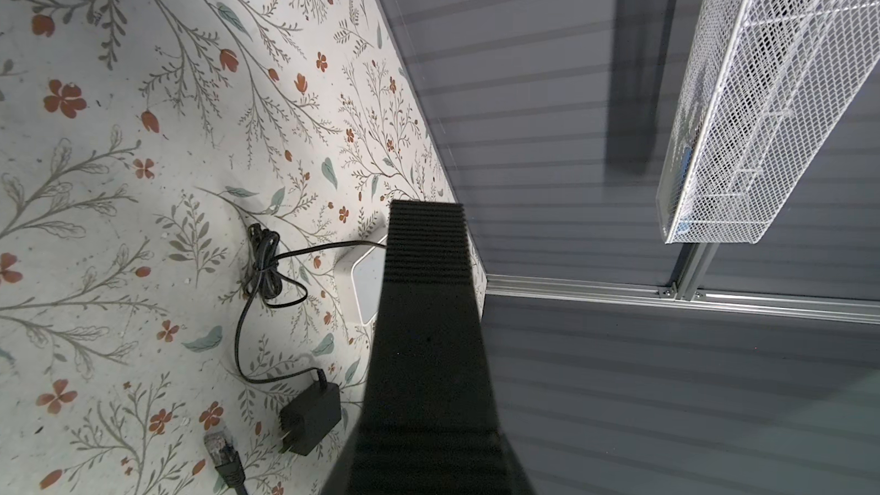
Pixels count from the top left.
Question: Looking at the plug seen at (308, 418), how wide is it? Answer in a sentence.
Answer: The real-world width of the plug seen at (308, 418) is close to 4.2 cm.

Question: Checking: how far is the plug seen at (308, 418) from my camera right now? Answer in a sentence.
Answer: The distance from the camera to the plug seen at (308, 418) is 30.4 cm.

